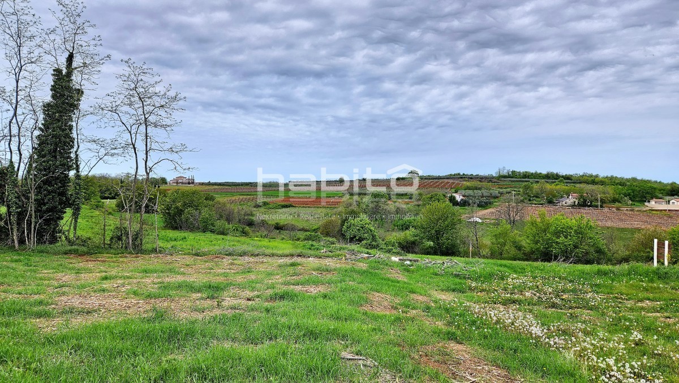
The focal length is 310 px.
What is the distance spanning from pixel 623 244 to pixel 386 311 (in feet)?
159

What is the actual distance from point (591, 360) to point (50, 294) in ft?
34.7

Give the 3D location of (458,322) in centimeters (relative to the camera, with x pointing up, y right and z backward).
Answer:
(-275, 250, -658)

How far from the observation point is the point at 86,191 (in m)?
18.3

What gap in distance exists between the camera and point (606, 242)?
38969 millimetres

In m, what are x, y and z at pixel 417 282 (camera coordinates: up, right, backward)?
(-3.33, 2.87, -11.47)

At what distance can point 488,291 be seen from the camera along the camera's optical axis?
34.1 feet

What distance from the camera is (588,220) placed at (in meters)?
35.2

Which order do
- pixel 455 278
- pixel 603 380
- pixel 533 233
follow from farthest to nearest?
1. pixel 533 233
2. pixel 455 278
3. pixel 603 380

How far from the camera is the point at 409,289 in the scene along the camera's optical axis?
9891 millimetres

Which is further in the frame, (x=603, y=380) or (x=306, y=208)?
(x=306, y=208)

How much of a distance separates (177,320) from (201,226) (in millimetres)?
37474

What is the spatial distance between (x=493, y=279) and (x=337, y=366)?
1036 cm

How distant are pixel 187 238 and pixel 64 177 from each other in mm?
12241

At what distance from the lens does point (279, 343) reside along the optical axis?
14.6ft

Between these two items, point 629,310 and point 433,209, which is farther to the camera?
point 433,209

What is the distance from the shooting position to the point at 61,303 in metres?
6.28

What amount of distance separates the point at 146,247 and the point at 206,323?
15177mm

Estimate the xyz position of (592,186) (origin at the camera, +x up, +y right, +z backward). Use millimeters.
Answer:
(1358, 63964, -79125)

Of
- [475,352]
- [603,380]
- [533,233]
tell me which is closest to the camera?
[603,380]

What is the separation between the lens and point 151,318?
5422 mm

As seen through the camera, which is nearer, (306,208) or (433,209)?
(433,209)

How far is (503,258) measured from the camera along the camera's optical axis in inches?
1523
